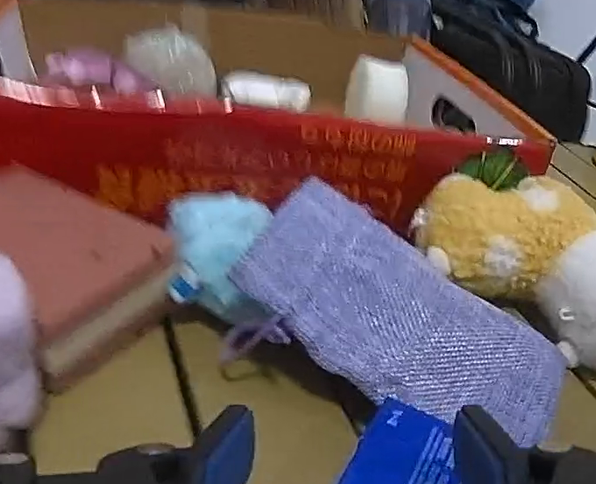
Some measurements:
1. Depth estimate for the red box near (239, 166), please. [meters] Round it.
0.30
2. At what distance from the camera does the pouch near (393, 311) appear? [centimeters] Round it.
23
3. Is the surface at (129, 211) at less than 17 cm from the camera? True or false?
false
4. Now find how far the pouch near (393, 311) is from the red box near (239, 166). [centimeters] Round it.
11
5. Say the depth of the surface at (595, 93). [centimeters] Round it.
129
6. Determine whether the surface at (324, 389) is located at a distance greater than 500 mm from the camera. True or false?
false
